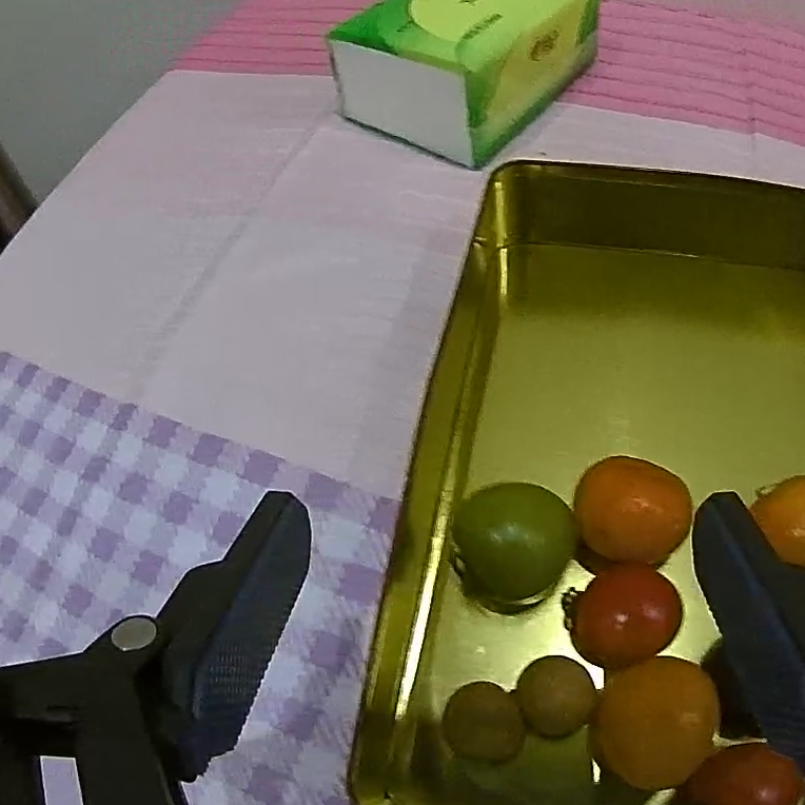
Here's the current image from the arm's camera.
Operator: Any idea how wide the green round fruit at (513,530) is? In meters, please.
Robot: 0.036 meters
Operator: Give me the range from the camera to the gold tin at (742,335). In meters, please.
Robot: 0.256 meters
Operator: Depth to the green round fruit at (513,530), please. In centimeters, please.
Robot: 18.2 centimeters
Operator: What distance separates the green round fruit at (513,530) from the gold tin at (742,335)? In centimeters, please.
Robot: 13.3 centimeters
